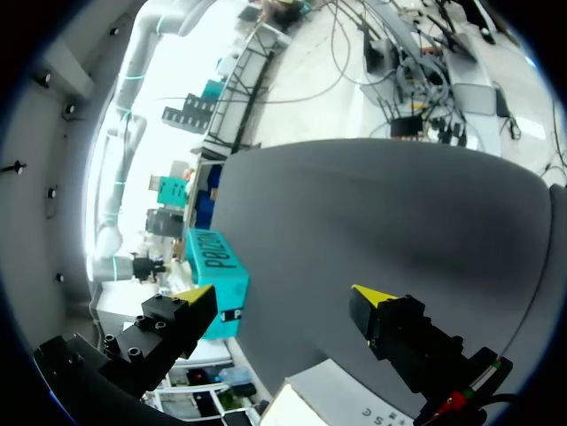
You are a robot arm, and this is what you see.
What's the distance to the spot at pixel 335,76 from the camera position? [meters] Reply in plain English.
From the lens, the spot at pixel 335,76 is about 1.425 meters away.
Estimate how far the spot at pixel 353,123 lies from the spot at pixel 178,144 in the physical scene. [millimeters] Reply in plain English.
distance from the spot at pixel 178,144 to the spot at pixel 353,123 is roughly 2628 millimeters
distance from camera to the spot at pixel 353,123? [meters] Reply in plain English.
From the lens, the spot at pixel 353,123 is about 1.217 meters away.
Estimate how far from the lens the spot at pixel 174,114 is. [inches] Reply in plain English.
The z-distance from the camera to the spot at pixel 174,114 is 80.6 inches.
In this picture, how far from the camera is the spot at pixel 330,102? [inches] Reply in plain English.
Measured from the camera, the spot at pixel 330,102 is 57.0 inches away.
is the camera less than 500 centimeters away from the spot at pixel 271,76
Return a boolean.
True
